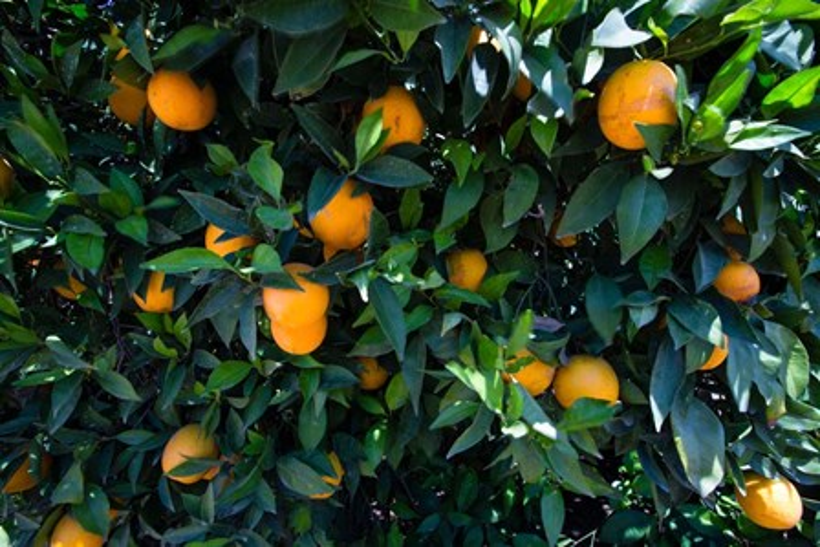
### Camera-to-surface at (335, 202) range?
approx. 1.051 m

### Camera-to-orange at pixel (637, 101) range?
approx. 0.978 m

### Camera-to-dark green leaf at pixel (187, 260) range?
approx. 0.983 m

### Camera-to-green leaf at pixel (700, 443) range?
approx. 1.134 m

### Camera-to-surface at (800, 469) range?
approx. 1.281 m

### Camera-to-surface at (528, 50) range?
approx. 0.987 m

